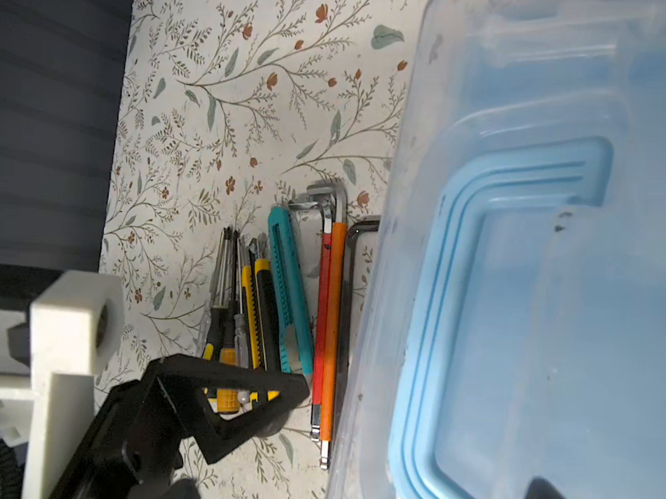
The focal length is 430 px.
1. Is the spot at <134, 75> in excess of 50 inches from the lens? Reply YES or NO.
NO.
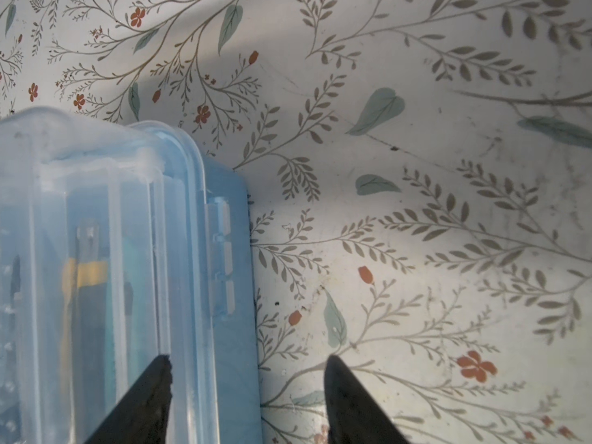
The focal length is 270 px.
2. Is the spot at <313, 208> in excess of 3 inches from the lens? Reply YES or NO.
YES.
